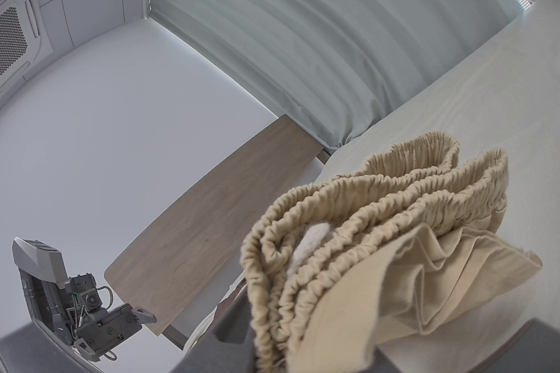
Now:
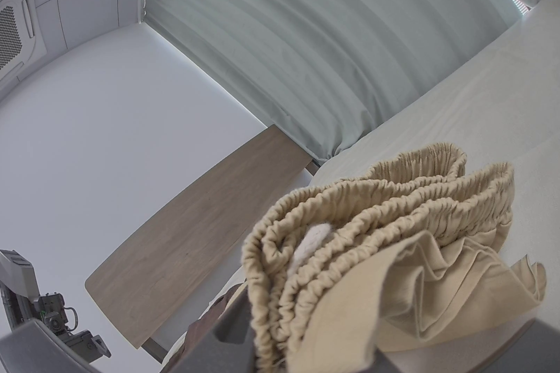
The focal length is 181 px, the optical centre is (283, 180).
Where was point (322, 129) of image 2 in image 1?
[333, 119]
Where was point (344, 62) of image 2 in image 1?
[354, 53]
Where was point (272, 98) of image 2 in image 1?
[283, 89]
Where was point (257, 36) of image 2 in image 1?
[267, 28]
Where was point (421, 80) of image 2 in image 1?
[429, 70]
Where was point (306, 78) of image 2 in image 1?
[317, 69]
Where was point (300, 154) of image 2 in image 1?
[311, 143]
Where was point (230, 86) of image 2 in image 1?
[241, 78]
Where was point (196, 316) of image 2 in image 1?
[217, 300]
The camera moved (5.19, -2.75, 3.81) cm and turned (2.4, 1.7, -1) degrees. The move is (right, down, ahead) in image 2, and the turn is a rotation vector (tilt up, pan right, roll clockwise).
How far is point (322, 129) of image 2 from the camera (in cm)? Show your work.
Match in image 1: (333, 119)
Lens distortion: small
Without the rotation = (333, 119) rotated by (-2.4, -1.7, 1) degrees = (328, 129)
Parallax in x = 328 − 322 = 6 px, too small to triangulate
Depth ≈ 111.9 cm
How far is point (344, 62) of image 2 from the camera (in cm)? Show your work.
Match in image 1: (354, 53)
Lens distortion: too large to triangulate
Depth ≈ 81.0 cm
